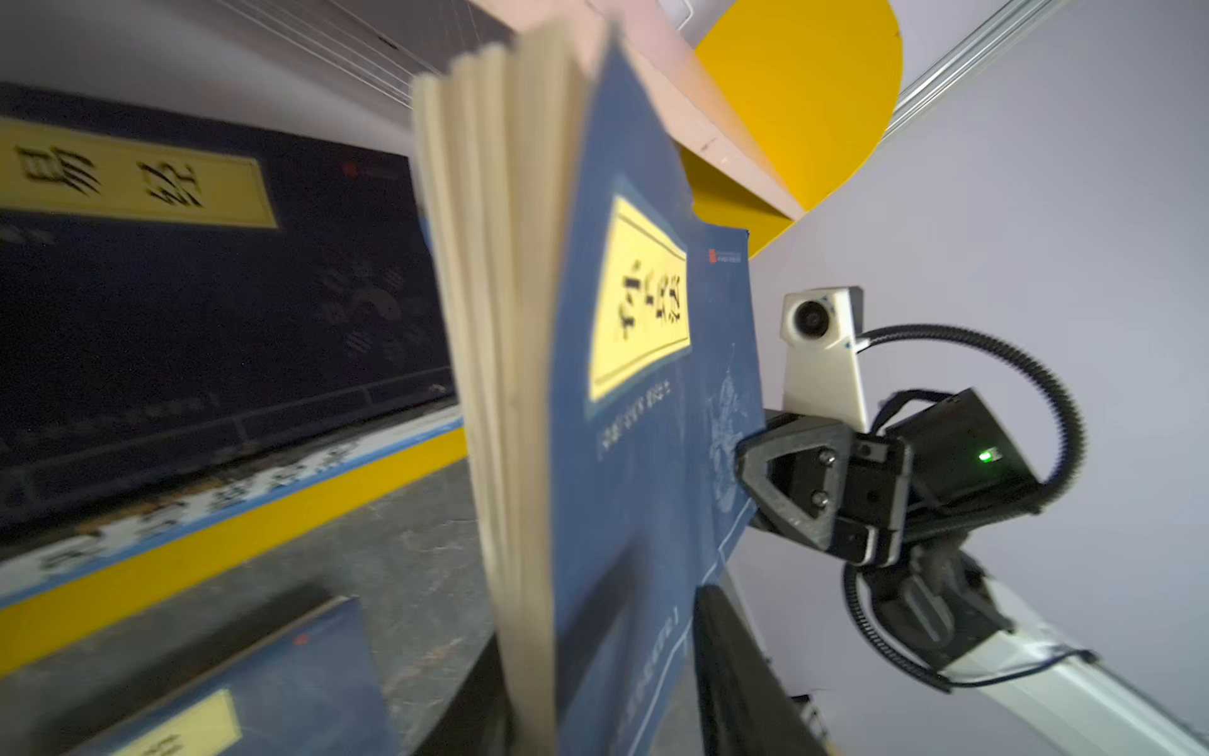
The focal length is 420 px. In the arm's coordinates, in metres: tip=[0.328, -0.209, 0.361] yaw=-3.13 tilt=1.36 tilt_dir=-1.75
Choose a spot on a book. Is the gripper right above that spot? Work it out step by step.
Book: at (598, 295)
Spot straight below the gripper: (608, 617)
Offset right in the image ≈ -0.042 m
Offset up in the image ≈ 0.028 m
Image right, in the arm's axes = (cos(yaw), sin(yaw)) = (cos(-3.13), sin(-3.13)) = (-1.000, -0.012)
Image up, in the arm's axes = (-sin(yaw), cos(yaw)) = (0.012, -1.000)
Move = offset right × image right + offset up × image up = -0.042 × (-1.000, -0.012) + 0.028 × (0.012, -1.000) = (0.042, -0.027) m
New position = tip + move = (0.328, -0.209) + (0.042, -0.027) = (0.370, -0.236) m
Distance to move = √(0.042² + (-0.027)²) = 0.050 m
Lined up (within 0.02 m)? 0.050 ≥ 0.02, so no
